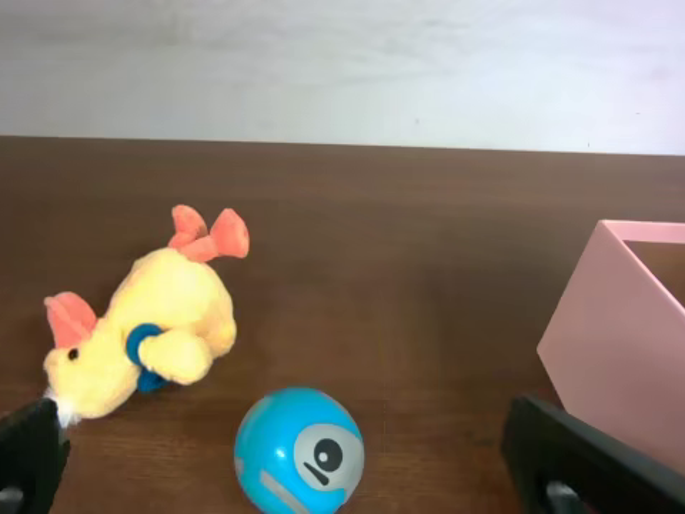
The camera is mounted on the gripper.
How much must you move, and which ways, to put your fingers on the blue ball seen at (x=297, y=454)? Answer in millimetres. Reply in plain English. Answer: 4 mm to the right, 81 mm down and 62 mm forward in the gripper frame.
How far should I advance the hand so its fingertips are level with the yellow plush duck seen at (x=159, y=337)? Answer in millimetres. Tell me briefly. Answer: About 129 mm, forward only.
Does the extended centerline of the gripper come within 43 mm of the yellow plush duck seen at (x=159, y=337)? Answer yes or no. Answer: no
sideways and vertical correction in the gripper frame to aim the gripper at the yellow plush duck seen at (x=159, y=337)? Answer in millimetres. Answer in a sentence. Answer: In the gripper's own frame, pointing the fingers straight at the yellow plush duck seen at (x=159, y=337) calls for a shift of 68 mm to the left and 73 mm down.
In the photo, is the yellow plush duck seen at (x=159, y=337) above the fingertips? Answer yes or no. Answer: Yes.
